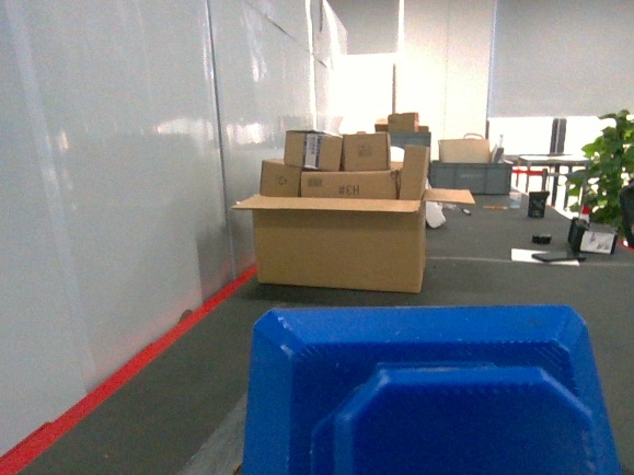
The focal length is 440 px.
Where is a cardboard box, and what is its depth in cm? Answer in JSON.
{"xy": [312, 150], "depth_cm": 116.5}
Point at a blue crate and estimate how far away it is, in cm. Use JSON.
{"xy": [410, 405], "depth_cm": 6.4}
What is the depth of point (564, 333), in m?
0.070
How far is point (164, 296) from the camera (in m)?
0.970
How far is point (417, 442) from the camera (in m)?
0.064
